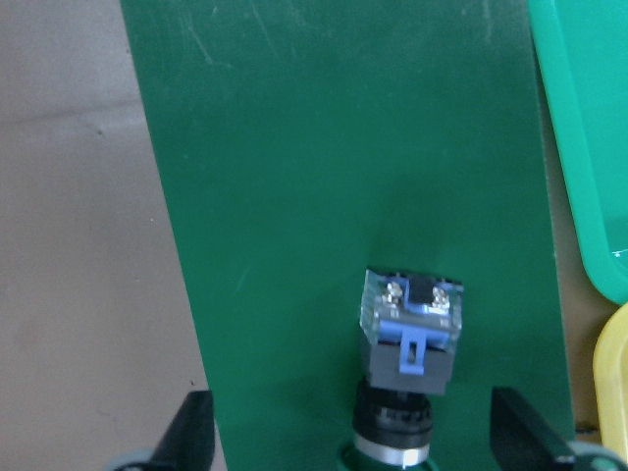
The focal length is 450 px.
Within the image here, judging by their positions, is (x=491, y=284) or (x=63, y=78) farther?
(x=63, y=78)

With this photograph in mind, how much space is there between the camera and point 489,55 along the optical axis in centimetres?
17.0

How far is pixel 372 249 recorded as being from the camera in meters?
0.178

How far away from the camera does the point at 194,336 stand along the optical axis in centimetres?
25.6

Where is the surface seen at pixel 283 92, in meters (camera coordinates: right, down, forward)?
(-0.014, -0.052, 0.169)

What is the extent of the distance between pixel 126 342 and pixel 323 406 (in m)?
0.131

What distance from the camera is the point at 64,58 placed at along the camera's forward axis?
234 millimetres

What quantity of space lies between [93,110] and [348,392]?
0.192 meters

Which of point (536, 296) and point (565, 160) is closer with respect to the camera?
point (536, 296)

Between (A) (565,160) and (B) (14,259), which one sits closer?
(A) (565,160)

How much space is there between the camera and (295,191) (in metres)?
0.174

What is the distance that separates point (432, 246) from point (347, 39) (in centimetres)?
8.5

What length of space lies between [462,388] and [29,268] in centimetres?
23.1

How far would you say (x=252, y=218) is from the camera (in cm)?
17.5

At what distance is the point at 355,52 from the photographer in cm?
16.8

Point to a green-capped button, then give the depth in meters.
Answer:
[409,334], 0.159 meters

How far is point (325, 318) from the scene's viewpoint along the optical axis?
0.181 meters

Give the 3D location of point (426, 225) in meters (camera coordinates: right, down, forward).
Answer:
(0.042, -0.003, 0.178)
